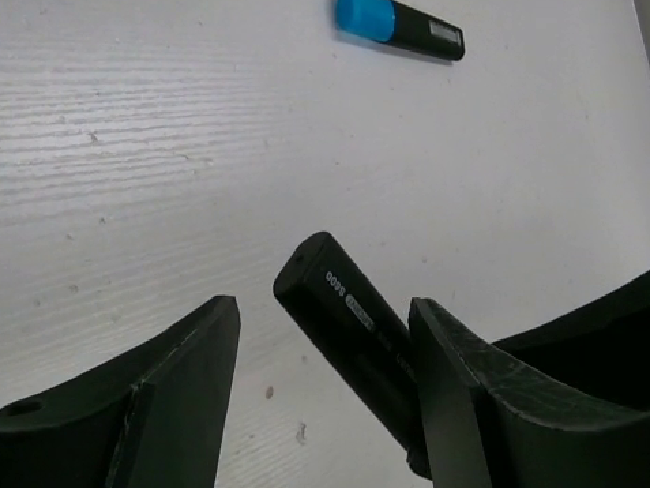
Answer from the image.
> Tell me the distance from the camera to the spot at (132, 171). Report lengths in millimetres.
Approx. 227 millimetres.
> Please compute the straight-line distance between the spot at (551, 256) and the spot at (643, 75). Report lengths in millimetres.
Approx. 312 millimetres.
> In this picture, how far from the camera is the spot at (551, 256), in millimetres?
Approx. 415 millimetres.
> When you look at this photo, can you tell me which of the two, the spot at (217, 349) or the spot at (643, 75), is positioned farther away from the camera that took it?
The spot at (643, 75).
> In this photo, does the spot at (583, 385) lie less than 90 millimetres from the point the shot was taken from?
No.
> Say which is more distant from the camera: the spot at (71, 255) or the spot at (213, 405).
The spot at (71, 255).
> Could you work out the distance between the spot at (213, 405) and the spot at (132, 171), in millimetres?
Approx. 138 millimetres.
